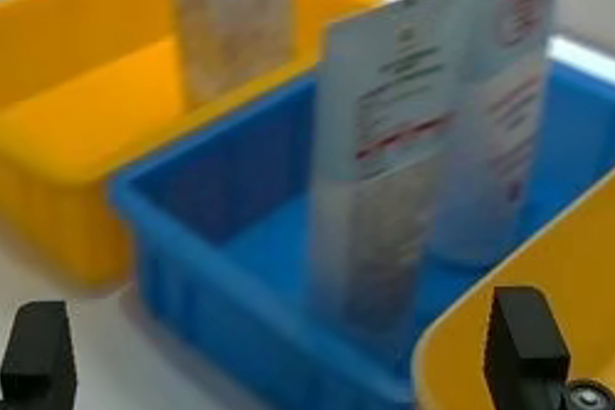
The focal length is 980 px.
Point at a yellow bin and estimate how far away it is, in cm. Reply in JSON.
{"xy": [28, 100], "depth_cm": 62.0}
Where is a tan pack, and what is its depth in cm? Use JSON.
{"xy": [235, 8], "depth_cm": 51.2}
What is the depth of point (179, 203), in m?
0.470
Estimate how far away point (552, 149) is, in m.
0.536
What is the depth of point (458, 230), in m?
0.463
